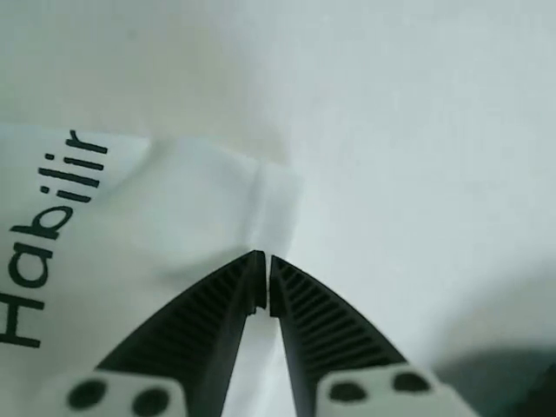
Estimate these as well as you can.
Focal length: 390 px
I'd like the distance from the camera to pixel (504, 350). Measure in millimetres. Roughly is fine.
I'd say 172 mm.
Which lies at the greater depth: pixel (499, 141) or pixel (22, 18)?
That would be pixel (499, 141).
what is distance between pixel (206, 254) and pixel (245, 102)
Measure in millimetres. Roughly is fine.
Approximately 60 mm.
How far does pixel (90, 241) lie from the point of view of this shot (millimetres)? Roughly is fine.
The camera is 147 mm from pixel (90, 241).
How far is pixel (439, 21) from me, looking through this camera (millimetres)? Roughly is fine.
Looks like 138 mm.
